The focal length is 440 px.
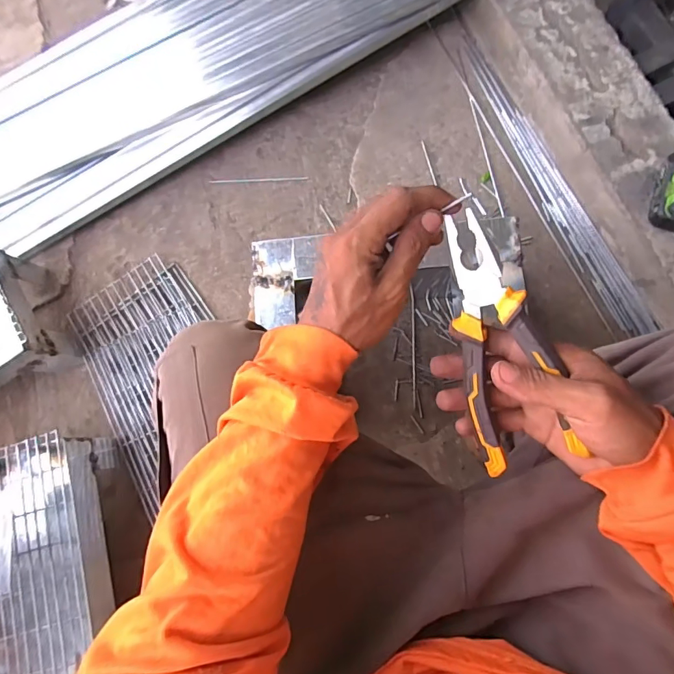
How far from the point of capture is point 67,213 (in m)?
0.907

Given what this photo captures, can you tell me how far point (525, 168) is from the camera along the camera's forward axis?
2.737ft

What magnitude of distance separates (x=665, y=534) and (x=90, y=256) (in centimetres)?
101.6

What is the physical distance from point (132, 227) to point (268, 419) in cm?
77.9

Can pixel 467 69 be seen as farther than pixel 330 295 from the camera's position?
Yes

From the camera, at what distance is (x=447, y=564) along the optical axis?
0.343 meters

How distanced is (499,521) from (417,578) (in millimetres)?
80

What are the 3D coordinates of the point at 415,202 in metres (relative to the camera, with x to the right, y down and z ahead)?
(0.053, -0.090, 0.295)

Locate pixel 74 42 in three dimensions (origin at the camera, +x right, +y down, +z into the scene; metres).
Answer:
(-0.575, -0.645, 0.964)

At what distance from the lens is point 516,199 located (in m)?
0.826

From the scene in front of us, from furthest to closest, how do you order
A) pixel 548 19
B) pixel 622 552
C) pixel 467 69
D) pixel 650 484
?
pixel 467 69
pixel 548 19
pixel 622 552
pixel 650 484

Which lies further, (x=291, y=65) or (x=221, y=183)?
(x=221, y=183)

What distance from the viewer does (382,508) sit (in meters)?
0.380

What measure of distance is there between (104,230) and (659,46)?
121.0 cm

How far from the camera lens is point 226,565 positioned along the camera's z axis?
26.0 cm

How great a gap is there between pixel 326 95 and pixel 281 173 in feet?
0.616

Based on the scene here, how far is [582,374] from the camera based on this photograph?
0.299 metres

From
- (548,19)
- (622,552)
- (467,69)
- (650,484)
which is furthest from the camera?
(467,69)

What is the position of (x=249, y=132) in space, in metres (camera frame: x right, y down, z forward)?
(-0.180, -0.423, 0.909)

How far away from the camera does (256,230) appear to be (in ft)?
2.904

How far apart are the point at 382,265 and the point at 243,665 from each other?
0.260 m

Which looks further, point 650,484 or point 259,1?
point 259,1

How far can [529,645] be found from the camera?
0.352 metres
